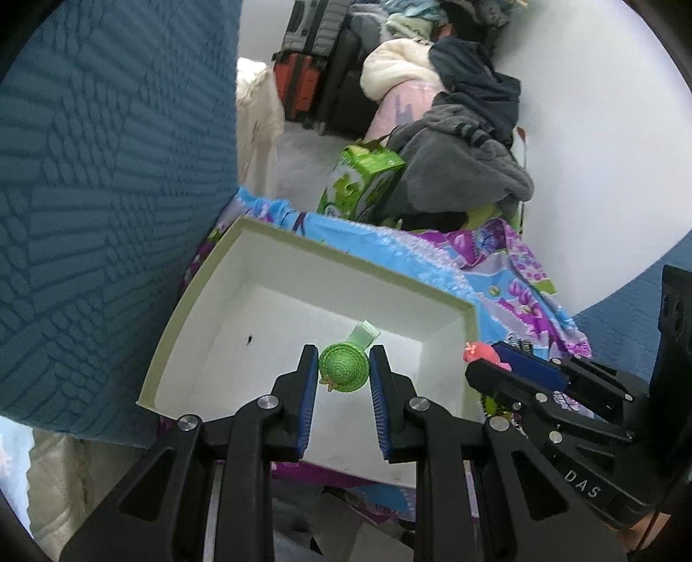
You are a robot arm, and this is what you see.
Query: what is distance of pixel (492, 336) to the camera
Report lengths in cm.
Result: 36.8 centimetres.
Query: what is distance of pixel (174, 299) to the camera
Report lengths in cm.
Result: 22.4 centimetres.
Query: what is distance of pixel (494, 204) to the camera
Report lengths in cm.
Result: 56.6 centimetres.
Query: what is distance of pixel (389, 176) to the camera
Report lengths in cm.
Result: 71.7 centimetres.
